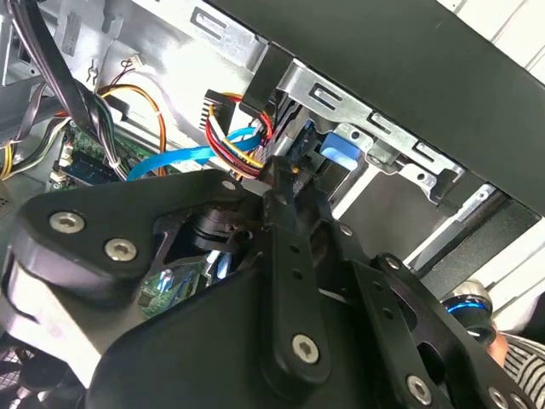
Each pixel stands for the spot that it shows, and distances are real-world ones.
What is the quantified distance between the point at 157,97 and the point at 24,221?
0.821ft

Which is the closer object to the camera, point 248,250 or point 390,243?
point 248,250

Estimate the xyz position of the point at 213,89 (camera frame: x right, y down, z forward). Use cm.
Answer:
(-4.9, -9.7, 28.7)

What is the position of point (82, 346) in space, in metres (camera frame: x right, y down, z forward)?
(-0.036, 0.027, 0.064)

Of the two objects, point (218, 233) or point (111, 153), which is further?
point (111, 153)

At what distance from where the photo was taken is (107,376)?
0.175 ft

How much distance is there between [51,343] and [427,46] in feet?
0.428

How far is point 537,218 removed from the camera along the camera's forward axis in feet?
0.449

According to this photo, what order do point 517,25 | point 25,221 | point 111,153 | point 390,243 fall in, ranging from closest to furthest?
point 25,221, point 390,243, point 111,153, point 517,25

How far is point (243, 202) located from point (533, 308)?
0.752m

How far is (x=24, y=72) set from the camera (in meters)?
0.214

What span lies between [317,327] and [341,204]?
0.324 ft

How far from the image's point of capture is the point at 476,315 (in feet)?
1.182

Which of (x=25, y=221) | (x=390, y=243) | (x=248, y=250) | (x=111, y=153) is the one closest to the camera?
(x=25, y=221)

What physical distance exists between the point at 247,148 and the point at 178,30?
13.1 centimetres

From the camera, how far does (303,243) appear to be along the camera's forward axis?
95 millimetres

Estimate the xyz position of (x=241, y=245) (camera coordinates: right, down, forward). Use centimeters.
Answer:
(-1.0, 1.4, 11.3)

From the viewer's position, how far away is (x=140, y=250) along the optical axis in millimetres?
72

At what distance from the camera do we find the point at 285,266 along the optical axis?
0.083m

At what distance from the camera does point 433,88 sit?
0.114m

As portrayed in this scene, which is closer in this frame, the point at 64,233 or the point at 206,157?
the point at 64,233

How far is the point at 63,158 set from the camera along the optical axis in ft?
0.948

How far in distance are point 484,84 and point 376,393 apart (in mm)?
104
